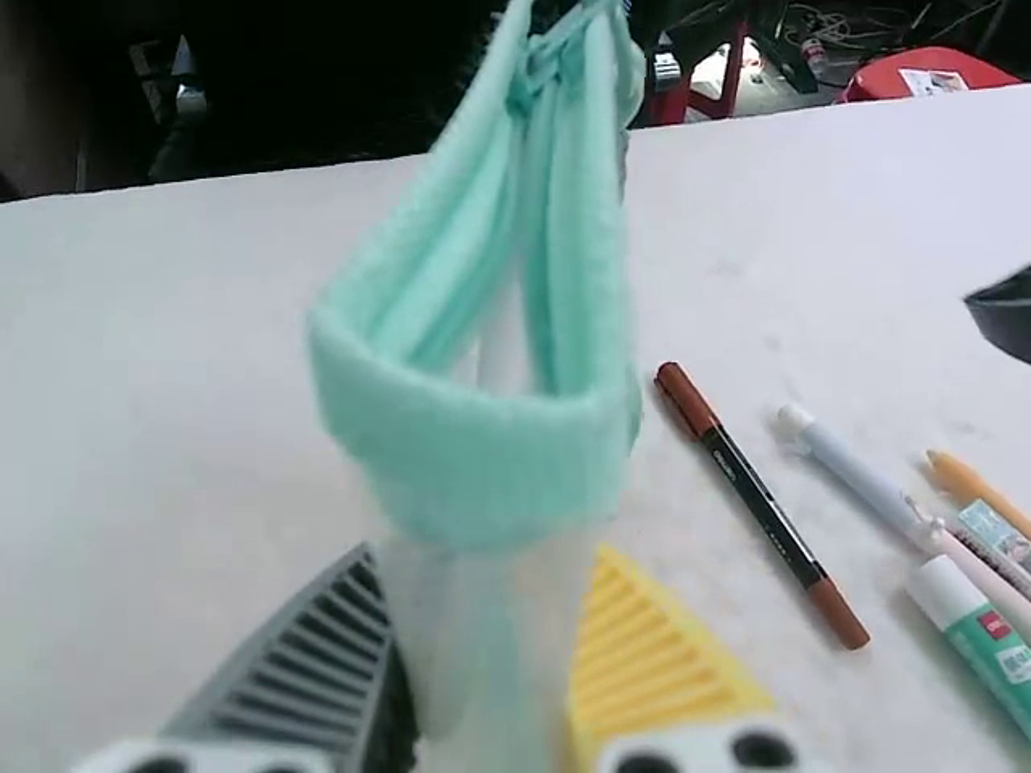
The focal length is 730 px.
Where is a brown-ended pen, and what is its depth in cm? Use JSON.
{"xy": [674, 385], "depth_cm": 33.1}
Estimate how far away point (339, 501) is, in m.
0.296
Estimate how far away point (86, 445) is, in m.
0.309
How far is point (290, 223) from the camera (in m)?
0.404
